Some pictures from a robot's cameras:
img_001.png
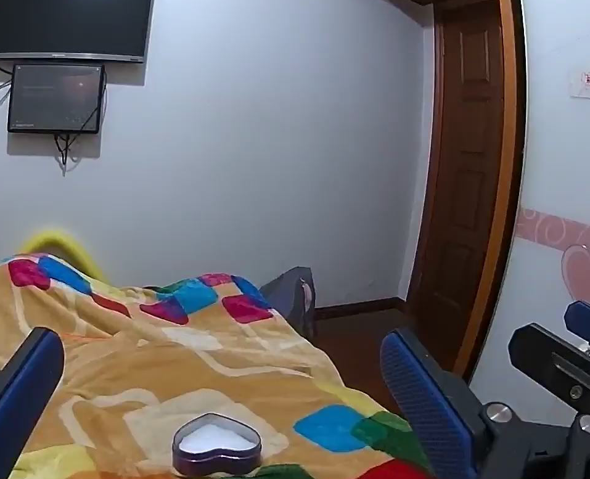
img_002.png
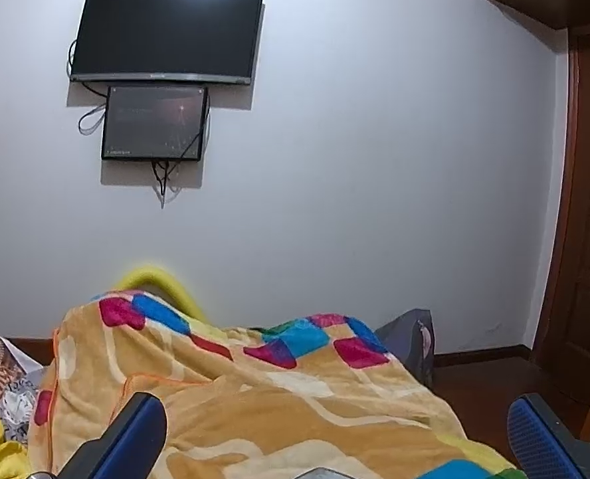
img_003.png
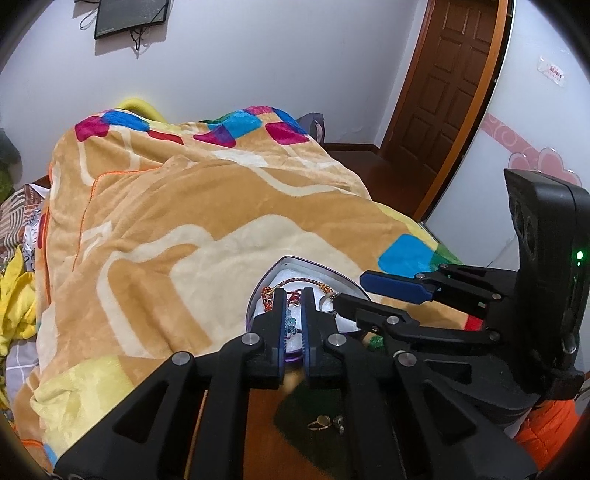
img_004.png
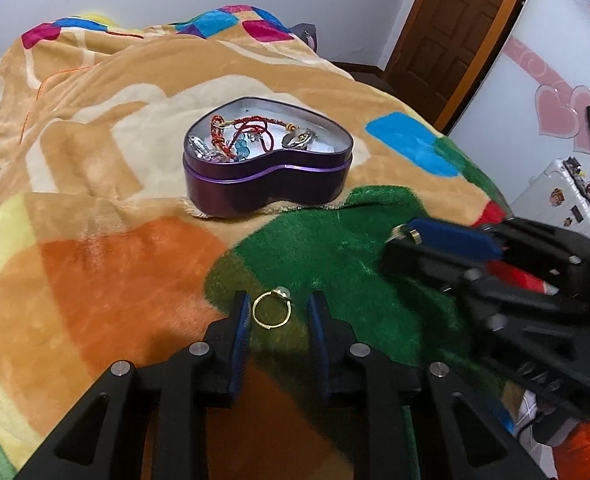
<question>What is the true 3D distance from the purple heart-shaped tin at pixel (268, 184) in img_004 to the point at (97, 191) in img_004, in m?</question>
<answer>0.11 metres</answer>
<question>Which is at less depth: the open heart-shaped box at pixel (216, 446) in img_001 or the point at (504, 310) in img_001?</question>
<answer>the open heart-shaped box at pixel (216, 446) in img_001</answer>
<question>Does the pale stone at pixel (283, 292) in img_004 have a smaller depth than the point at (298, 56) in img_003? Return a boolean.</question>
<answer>true</answer>
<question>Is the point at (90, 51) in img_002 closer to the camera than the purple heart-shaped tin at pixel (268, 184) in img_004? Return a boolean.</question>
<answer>false</answer>
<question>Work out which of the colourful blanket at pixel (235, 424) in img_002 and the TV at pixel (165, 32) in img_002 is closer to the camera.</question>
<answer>the colourful blanket</answer>
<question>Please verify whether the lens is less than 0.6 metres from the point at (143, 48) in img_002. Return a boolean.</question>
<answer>false</answer>
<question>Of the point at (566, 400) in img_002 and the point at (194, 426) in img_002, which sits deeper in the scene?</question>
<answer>the point at (566, 400) in img_002</answer>
